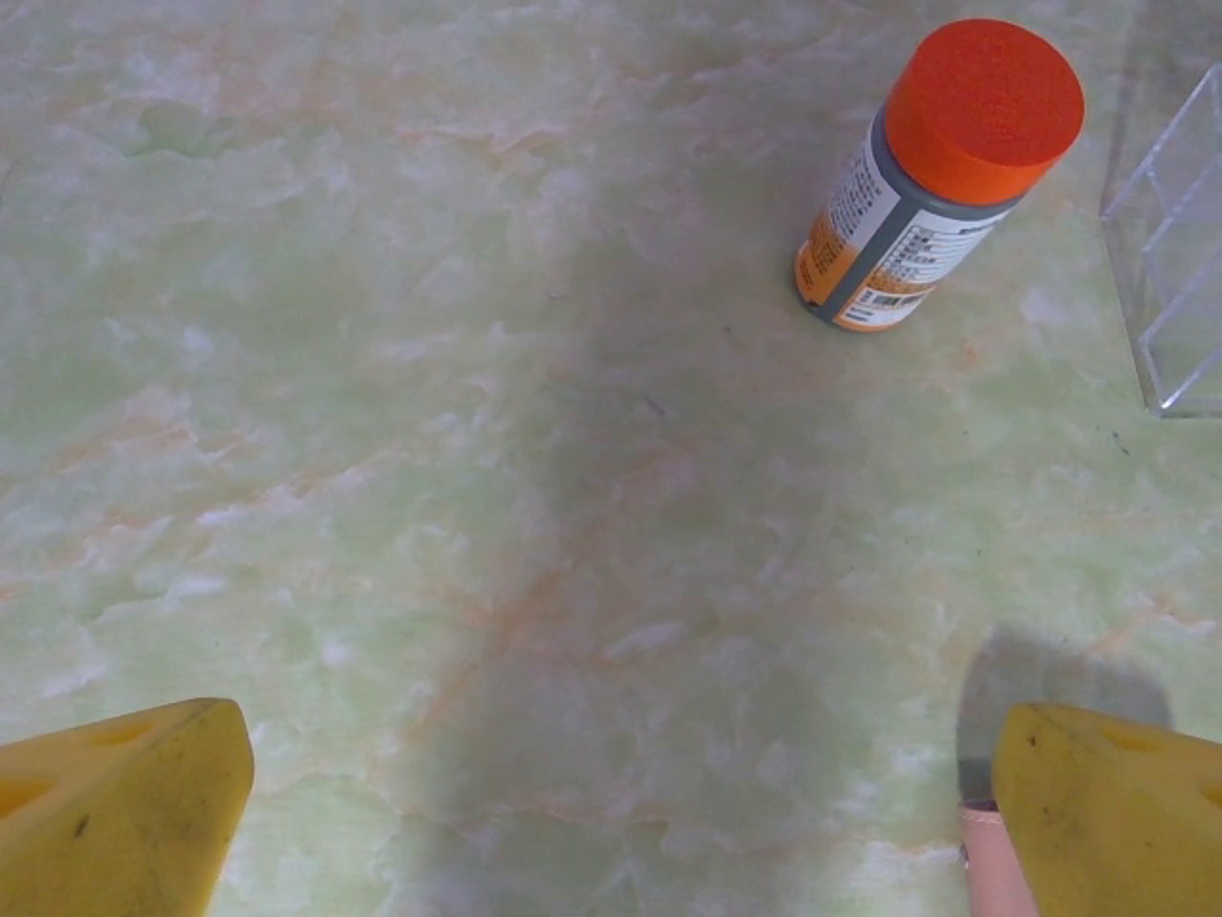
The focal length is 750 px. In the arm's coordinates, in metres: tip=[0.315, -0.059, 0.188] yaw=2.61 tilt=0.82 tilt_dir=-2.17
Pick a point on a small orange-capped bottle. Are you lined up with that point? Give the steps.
Small orange-capped bottle: at (932, 176)
Spot straight below the gripper: (585, 694)
Offset right in the image ≈ 0.094 m
Offset up in the image ≈ 0.144 m
Image right, in the arm's axes = (cos(yaw), sin(yaw)) = (cos(2.61), sin(2.61)) = (-0.862, 0.507)
Image up, in the arm's axes = (-sin(yaw), cos(yaw)) = (-0.507, -0.862)
Move = offset right · image right + offset up · image up = 0.094 · (-0.862, 0.507) + 0.144 · (-0.507, -0.862) = (-0.154, -0.076) m
Goal = tip + move = (0.315, -0.059) + (-0.154, -0.076) = (0.161, -0.135) m
Distance to move = √((-0.154)² + (-0.076)²) = 0.172 m
Lined up (within 0.02 m)? 0.172 ≥ 0.02, so no
